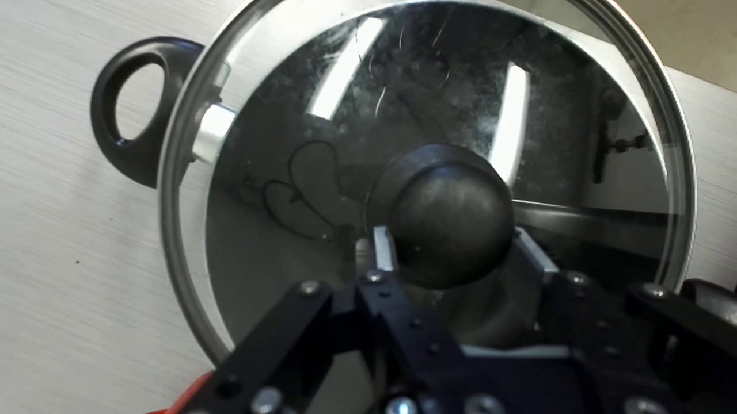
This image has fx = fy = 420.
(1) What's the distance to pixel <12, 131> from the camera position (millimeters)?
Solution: I'd estimate 329 millimeters.
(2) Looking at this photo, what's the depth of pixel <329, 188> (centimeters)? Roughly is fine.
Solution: Around 20 centimeters.
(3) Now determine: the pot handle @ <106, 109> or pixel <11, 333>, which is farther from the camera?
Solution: That would be pixel <11, 333>.
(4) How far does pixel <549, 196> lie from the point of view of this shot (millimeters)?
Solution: I'd say 202 millimeters.
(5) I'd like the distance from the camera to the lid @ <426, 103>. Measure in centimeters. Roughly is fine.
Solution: Approximately 19 centimeters.
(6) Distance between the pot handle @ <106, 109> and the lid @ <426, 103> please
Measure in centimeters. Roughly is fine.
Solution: Just about 16 centimeters.
